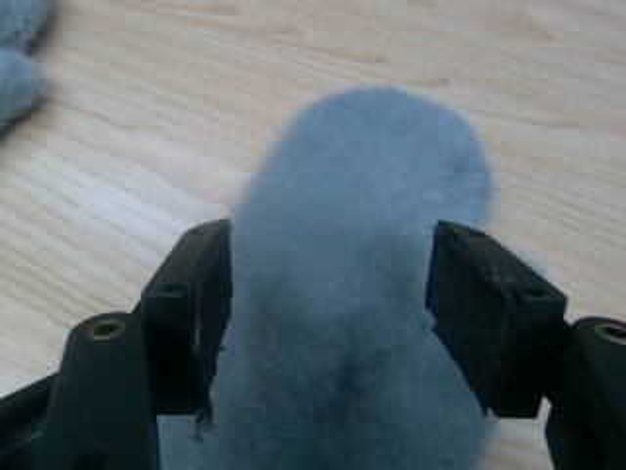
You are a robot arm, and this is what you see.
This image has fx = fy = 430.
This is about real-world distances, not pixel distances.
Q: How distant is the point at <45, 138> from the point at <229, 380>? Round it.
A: around 0.14 m
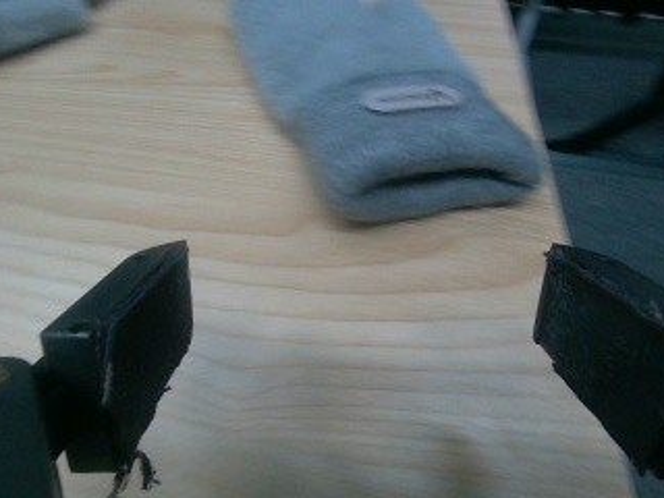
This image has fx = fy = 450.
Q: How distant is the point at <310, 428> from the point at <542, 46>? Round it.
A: around 2.10 m
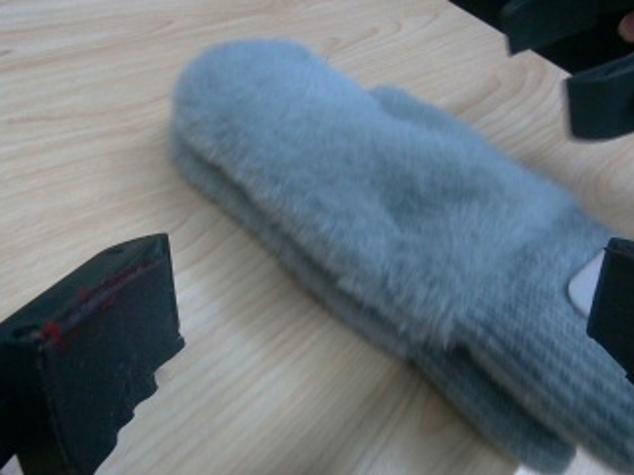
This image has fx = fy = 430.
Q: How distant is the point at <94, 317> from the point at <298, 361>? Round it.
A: around 0.11 m
